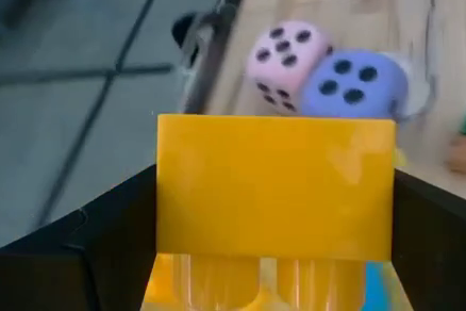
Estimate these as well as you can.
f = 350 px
How long is the yellow held block at x=277, y=197 please? Tell me briefly. Answer: Around 63 millimeters long.
Do you know how wide the yellow held block at x=277, y=197 is? Tell me briefly. Answer: Just about 36 millimeters.
Work out how far the yellow held block at x=277, y=197 is from the camera's viewpoint. Tell me briefly. Answer: Its depth is about 91 millimeters.
